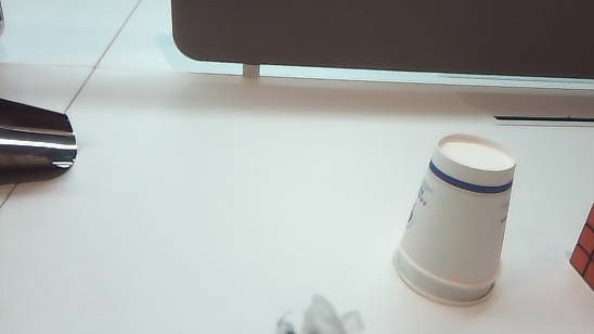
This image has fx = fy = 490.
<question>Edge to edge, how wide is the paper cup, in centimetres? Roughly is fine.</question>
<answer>6</answer>
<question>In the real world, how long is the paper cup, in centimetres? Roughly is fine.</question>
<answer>11</answer>
